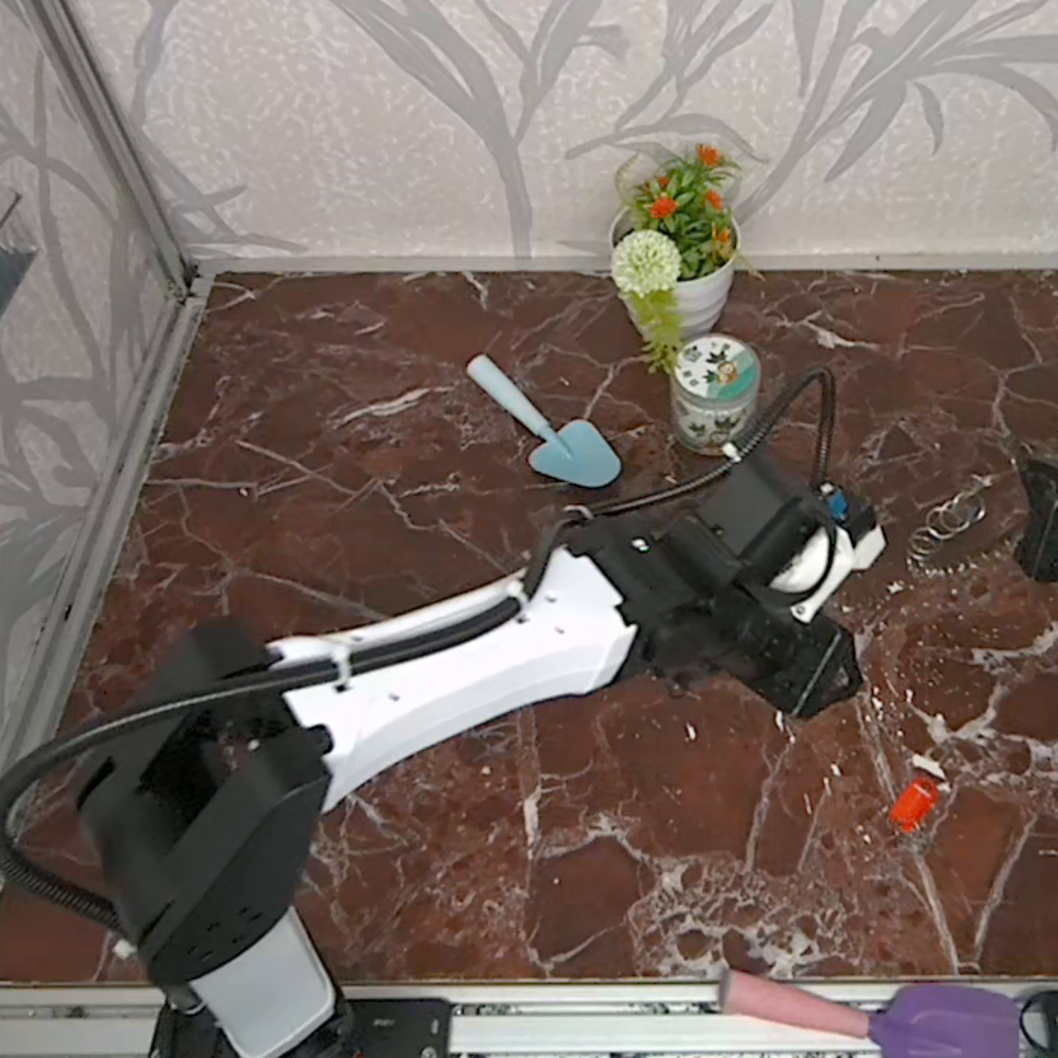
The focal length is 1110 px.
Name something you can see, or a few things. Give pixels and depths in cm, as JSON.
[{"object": "red key tag", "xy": [921, 797], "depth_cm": 86.8}, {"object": "potted plant orange flowers", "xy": [673, 250], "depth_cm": 104.4}, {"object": "purple scoop pink handle", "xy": [959, 1045], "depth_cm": 75.1}]
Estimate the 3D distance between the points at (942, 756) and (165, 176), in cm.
95.6
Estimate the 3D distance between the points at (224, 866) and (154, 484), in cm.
70.7
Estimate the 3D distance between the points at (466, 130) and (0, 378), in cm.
48.6
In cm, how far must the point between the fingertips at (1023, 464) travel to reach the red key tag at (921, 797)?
27.6
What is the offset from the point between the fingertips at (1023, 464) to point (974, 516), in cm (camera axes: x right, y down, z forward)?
-3.2, 4.0, 1.7
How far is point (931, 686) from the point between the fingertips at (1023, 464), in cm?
22.7
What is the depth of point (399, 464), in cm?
107.6
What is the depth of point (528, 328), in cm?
119.4
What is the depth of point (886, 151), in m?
1.19
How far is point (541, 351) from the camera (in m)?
1.17
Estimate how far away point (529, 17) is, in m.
1.05
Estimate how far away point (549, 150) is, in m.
1.18
